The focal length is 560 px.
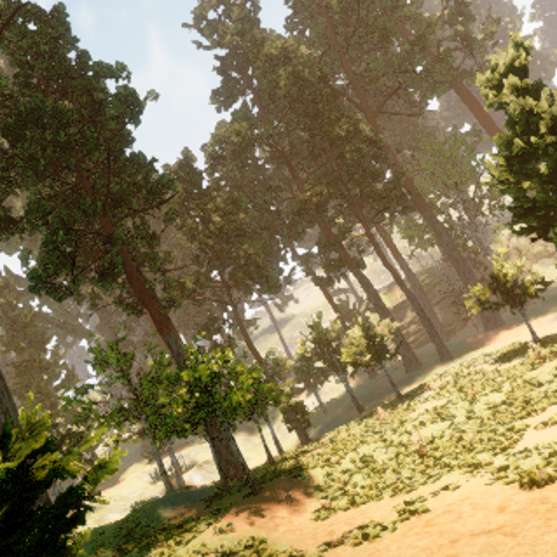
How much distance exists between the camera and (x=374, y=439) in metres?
20.8

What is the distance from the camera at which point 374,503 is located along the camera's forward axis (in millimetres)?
15326

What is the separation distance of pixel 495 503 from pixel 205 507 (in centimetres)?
1146

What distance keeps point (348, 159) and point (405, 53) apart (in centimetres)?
1064

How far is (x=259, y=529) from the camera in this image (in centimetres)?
1587

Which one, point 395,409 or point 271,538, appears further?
point 395,409

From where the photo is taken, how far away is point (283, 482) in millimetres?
18840

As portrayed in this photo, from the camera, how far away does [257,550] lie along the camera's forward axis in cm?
1462

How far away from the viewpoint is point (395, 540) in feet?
39.0

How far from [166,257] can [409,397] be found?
18509 millimetres

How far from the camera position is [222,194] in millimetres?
50737

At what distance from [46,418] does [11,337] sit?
53.6 meters

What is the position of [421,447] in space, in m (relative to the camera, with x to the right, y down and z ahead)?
(4.33, 5.34, 18.23)

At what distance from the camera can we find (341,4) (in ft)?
152

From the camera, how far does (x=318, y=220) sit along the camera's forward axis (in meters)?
44.1

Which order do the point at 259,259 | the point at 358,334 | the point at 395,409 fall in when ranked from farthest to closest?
the point at 259,259 → the point at 358,334 → the point at 395,409

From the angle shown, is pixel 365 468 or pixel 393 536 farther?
pixel 365 468

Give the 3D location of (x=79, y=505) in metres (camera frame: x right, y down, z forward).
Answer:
(-2.12, 2.41, 5.59)

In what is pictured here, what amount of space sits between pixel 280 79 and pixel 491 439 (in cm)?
3467

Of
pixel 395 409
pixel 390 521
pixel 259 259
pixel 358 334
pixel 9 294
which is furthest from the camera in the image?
pixel 9 294

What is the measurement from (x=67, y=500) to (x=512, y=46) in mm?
23241

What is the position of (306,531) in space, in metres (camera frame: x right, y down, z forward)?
(0.67, 6.93, 15.32)
